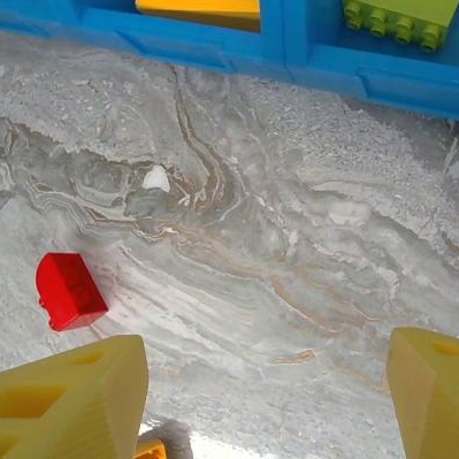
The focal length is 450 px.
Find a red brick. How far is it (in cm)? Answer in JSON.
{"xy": [70, 291], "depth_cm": 28.3}
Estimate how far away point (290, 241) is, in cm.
28.0
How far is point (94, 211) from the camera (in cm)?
32.2
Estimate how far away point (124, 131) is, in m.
0.326
